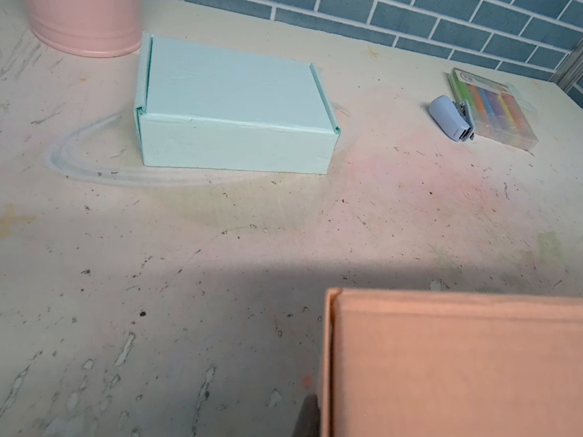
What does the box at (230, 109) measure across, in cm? approximately 15.2 cm
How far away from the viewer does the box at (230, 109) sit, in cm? approximately 25.7 cm
